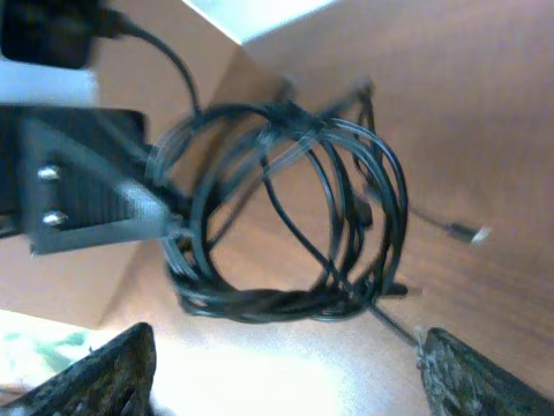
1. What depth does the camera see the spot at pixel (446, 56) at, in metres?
Approx. 0.391 m
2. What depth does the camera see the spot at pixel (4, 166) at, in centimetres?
Approx. 16.7 cm
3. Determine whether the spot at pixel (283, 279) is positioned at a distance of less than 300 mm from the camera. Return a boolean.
False
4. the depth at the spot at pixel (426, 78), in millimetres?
Approx. 400 mm
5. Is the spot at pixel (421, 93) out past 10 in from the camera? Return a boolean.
True
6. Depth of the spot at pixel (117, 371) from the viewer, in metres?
Approx. 0.074 m
